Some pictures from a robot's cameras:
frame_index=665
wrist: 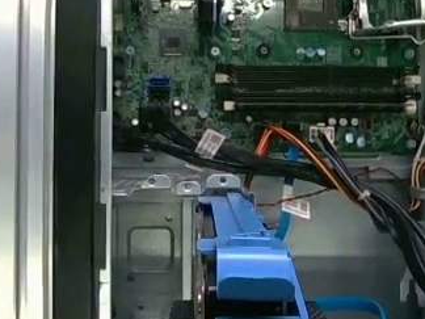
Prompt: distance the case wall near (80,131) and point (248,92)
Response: 17.9 cm

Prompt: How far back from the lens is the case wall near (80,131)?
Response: 24.6 cm

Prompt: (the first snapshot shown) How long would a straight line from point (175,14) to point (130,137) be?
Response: 10.5 cm

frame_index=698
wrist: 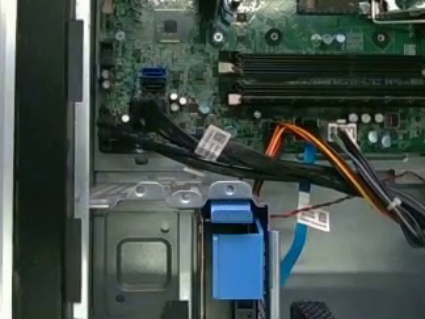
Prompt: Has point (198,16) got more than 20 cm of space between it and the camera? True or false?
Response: True

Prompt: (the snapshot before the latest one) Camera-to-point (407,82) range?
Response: 39.9 cm

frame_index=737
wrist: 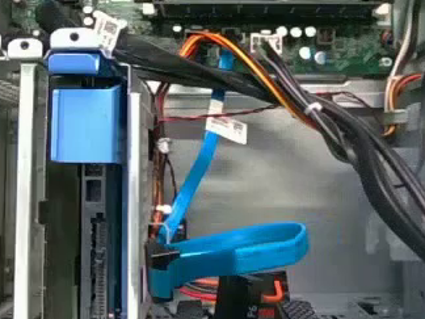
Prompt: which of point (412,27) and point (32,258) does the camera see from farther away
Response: Point (412,27)

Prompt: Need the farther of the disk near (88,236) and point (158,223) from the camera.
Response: Point (158,223)

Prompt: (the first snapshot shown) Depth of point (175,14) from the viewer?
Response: 40.4 cm

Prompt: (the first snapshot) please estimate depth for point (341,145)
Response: 40.9 cm

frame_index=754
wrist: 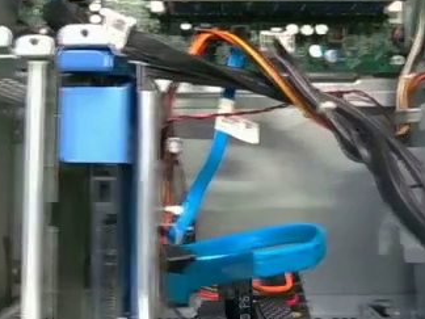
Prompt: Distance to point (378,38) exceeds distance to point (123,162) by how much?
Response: 14.2 cm

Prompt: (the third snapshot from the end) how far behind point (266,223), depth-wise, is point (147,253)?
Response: 14.1 cm

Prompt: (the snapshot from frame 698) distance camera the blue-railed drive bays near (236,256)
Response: 21.4 cm

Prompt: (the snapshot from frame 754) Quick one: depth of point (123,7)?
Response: 32.1 cm

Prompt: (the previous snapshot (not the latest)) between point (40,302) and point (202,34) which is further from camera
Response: Point (202,34)

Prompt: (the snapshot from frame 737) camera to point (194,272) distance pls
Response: 22.1 cm

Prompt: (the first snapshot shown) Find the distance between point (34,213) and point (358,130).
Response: 26.6 cm

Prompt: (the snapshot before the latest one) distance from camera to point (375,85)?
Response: 33.7 cm

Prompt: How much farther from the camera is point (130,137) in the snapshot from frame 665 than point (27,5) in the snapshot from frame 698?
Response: 19.2 cm

